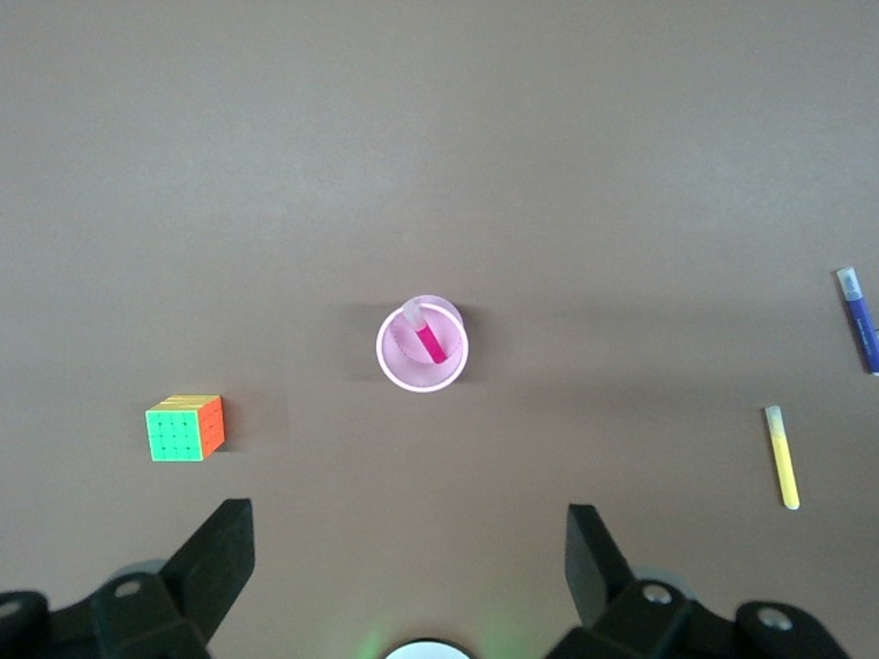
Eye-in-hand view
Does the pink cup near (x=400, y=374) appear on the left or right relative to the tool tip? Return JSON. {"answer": "left"}
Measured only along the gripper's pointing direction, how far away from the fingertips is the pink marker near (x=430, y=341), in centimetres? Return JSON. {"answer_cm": 41.3}
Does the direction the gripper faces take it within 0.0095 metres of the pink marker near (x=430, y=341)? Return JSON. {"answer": false}
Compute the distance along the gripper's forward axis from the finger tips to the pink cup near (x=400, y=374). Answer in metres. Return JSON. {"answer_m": 0.388}
